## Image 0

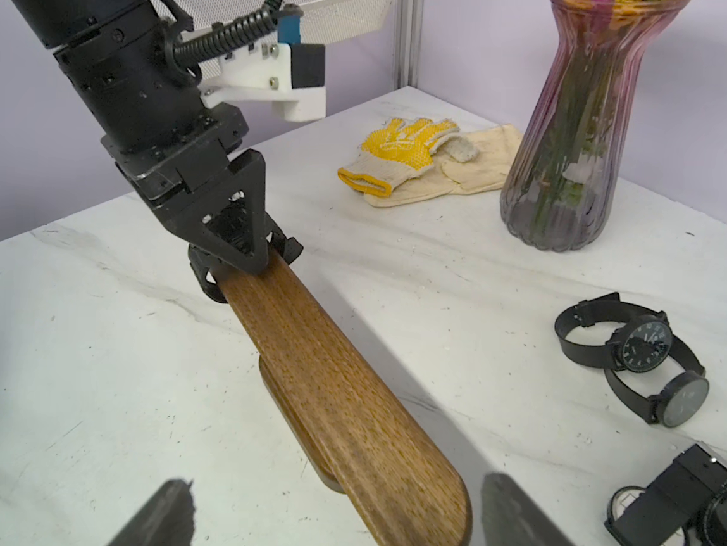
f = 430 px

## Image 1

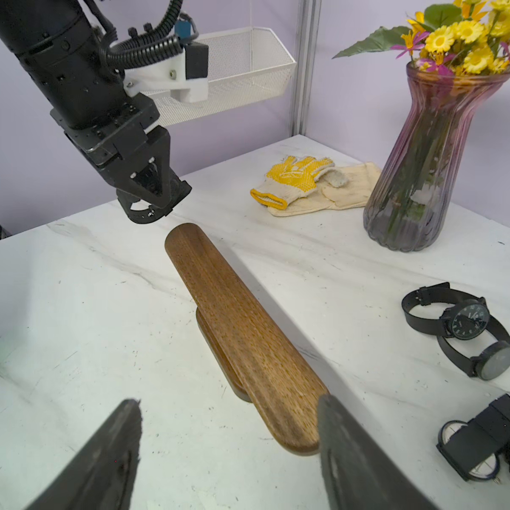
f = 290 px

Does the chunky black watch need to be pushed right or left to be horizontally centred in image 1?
Left.
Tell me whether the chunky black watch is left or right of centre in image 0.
Right.
